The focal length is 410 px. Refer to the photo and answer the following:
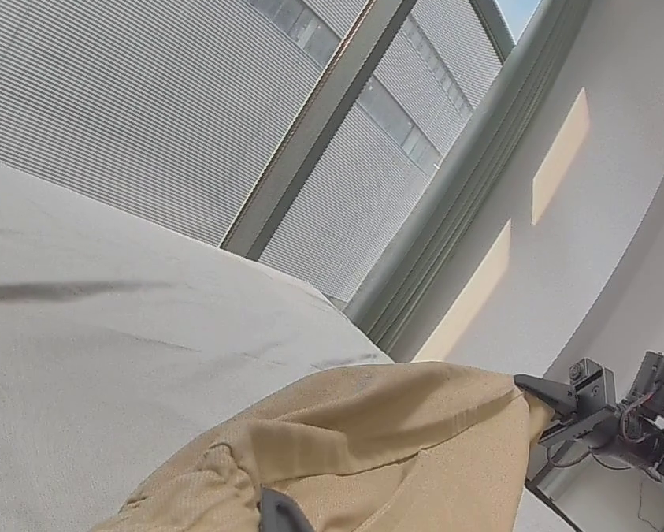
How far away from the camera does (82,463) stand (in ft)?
0.970

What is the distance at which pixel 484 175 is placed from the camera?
2126mm

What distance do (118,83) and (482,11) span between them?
1.783 meters

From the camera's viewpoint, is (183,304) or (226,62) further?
(226,62)

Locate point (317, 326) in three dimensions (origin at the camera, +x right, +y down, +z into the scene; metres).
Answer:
(-0.043, 0.183, 1.240)

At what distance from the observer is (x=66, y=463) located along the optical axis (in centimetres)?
28.4

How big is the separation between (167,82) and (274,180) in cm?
54.5

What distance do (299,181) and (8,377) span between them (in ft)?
4.289

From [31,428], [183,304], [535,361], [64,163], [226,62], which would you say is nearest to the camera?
[31,428]

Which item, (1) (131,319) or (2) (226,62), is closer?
(1) (131,319)

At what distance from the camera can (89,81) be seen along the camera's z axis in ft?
3.263

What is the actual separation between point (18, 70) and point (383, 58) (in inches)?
51.38

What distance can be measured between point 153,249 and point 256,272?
0.477 meters

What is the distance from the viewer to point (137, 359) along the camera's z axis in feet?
1.625

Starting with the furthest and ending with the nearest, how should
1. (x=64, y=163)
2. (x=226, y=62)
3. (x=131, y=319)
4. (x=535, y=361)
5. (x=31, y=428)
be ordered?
(x=535, y=361) → (x=226, y=62) → (x=64, y=163) → (x=131, y=319) → (x=31, y=428)

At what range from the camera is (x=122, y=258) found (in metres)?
0.767

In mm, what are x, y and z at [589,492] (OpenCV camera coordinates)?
(1589, 1288, 2095)

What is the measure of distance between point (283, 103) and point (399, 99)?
53.8cm

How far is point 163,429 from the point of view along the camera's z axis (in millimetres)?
413

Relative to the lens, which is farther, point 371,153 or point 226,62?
point 371,153

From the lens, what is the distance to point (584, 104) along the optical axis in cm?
208.7

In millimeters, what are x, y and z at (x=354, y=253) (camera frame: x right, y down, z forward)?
(105, -60, 1968)

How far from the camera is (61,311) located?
468 mm
